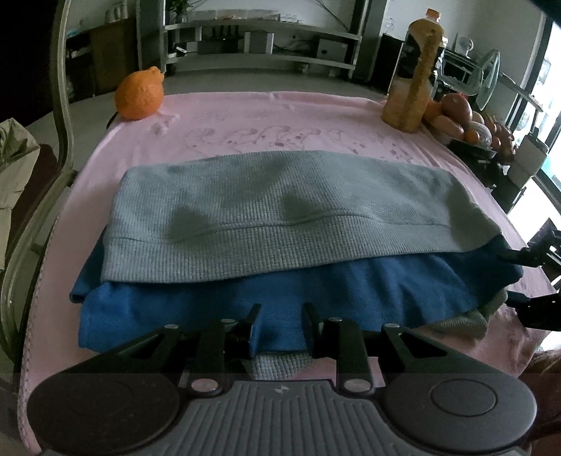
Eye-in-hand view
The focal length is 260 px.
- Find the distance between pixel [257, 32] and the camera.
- approximately 60.0 in
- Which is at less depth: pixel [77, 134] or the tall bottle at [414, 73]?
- the tall bottle at [414, 73]
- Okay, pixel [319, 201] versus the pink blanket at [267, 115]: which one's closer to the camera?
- pixel [319, 201]
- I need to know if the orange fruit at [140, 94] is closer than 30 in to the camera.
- yes
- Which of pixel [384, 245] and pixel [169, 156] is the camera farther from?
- pixel [169, 156]
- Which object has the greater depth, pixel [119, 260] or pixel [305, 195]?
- pixel [305, 195]
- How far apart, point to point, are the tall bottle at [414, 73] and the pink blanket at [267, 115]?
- approximately 12.0 in
